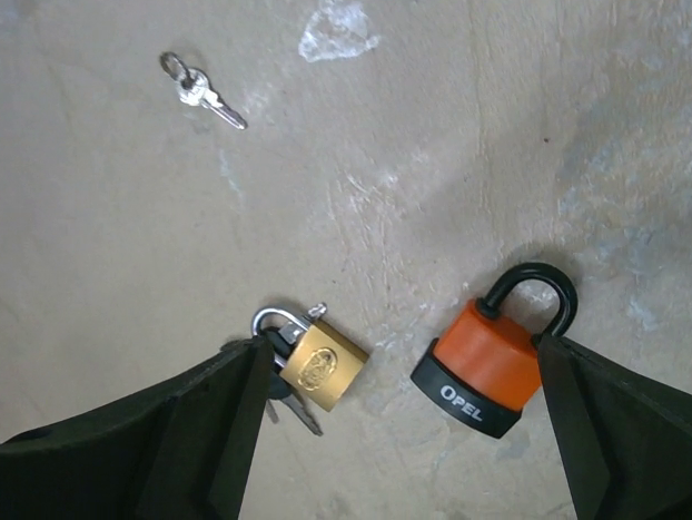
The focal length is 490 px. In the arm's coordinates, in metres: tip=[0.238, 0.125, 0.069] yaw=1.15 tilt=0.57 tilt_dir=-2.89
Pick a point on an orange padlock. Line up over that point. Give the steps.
Orange padlock: pixel (485, 370)
Going straight down, the gripper lands at: (461, 273)
Offset right in the image ≈ 0.017 m
Offset up in the image ≈ -0.030 m
Image right, in the arm's axes = (cos(yaw), sin(yaw)) = (cos(1.15), sin(1.15)) = (0.408, 0.913)
Image up, in the arm's axes = (-sin(yaw), cos(yaw)) = (-0.913, 0.408)
Move = offset right × image right + offset up × image up = 0.017 × (0.408, 0.913) + (-0.030) × (-0.913, 0.408) = (0.034, 0.003) m
Target = tip + move = (0.238, 0.125) + (0.034, 0.003) = (0.272, 0.128) m
Distance to move = √(0.034² + 0.003²) = 0.034 m
Lined up to begin with (within 0.02 m)? 0.034 ≥ 0.02, so no
